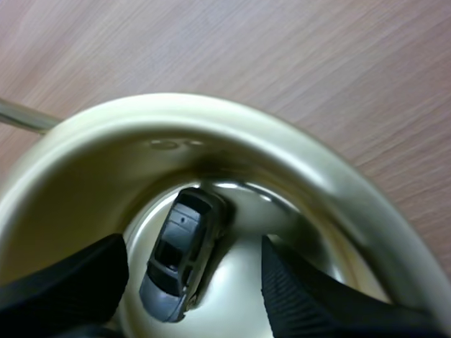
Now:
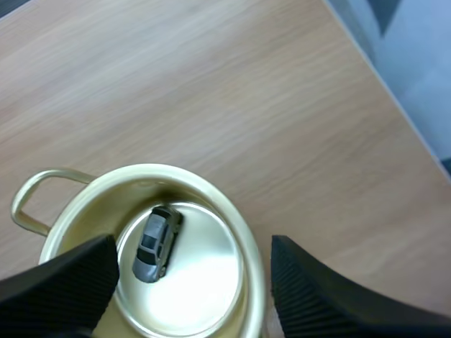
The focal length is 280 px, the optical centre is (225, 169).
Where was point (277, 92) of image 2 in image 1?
out of view
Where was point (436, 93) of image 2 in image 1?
out of view
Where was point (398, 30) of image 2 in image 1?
out of view
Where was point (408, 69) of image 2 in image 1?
out of view
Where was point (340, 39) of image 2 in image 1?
out of view
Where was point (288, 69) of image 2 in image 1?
out of view
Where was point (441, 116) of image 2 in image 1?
out of view
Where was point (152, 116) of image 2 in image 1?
[189, 36]
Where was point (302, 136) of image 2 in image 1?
out of view
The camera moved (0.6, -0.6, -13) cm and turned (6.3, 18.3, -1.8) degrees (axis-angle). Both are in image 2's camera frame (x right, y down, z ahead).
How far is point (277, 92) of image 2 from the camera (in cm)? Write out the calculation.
In image 1: out of view, so can't triangulate
Estimated depth ~ 25.9 cm
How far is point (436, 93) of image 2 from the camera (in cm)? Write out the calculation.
In image 1: out of view, so can't triangulate
Estimated depth ~ 20.9 cm
